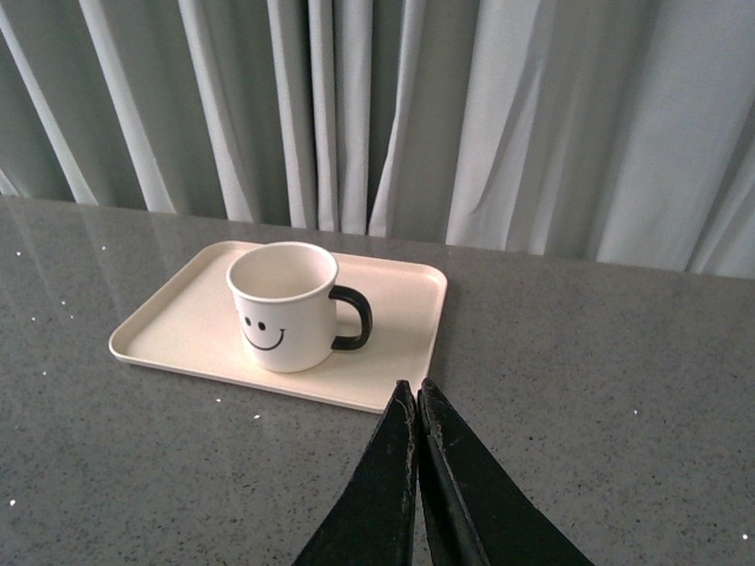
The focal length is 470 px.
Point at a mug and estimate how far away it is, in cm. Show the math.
Location: (281, 282)
Opposite edges: (275, 243), (321, 361)
Size in pixels = √((321 − 275)² + (361 − 243)²) = 127 px
Physical size ≈ 11.8 cm
Depth = focal length × physical size / size in pixels = 470 × 11.8 / 127 = 43.7 cm
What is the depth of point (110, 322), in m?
0.489
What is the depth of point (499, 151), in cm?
51.8
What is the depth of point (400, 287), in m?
0.542
